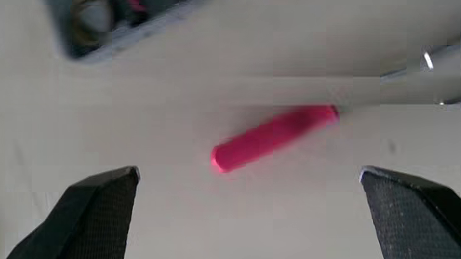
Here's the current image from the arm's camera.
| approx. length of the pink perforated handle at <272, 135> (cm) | 9.0 |
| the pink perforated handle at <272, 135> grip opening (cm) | 2.0 |
